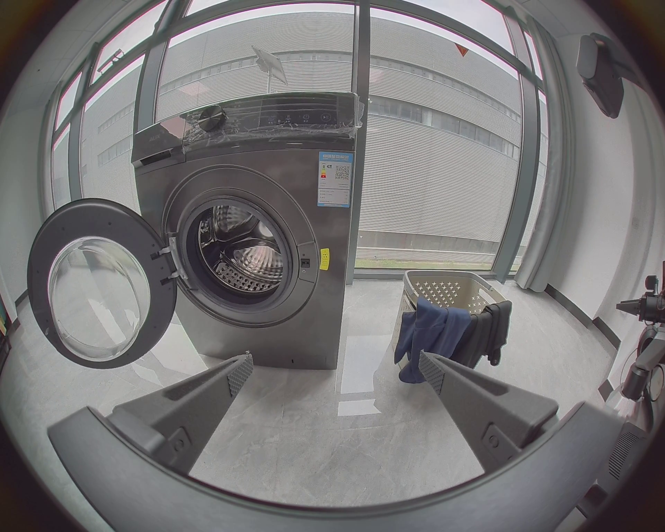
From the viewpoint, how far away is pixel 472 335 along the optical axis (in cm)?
46.5

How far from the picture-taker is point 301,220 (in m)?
0.389

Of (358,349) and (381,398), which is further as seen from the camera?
(358,349)

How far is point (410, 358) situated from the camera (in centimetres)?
54.6

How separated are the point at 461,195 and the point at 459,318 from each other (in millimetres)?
1146

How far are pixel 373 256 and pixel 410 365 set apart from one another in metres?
0.914

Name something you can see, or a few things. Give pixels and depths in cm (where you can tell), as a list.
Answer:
- blue garment [425, 332]: 46.7 cm
- black garment [488, 332]: 47.3 cm
- drum [239, 254]
- grey washing machine [250, 228]: 65.5 cm
- beige laundry basket [446, 283]: 70.7 cm

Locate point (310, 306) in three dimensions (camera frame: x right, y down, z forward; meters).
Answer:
(-0.060, 0.111, 0.487)

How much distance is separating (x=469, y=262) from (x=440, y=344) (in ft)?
4.521

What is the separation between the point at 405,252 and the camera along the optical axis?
4.364ft

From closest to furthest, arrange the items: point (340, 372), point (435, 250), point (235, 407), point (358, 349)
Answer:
1. point (235, 407)
2. point (340, 372)
3. point (358, 349)
4. point (435, 250)

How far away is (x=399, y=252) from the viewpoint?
52.27 inches

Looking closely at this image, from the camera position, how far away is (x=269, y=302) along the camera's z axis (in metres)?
0.486

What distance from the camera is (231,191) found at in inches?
14.08

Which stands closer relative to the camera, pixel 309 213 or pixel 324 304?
pixel 309 213

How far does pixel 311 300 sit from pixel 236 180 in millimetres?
346

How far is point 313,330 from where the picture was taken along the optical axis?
1.746 ft

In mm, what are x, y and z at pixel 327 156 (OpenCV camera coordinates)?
(-9, -216, 324)
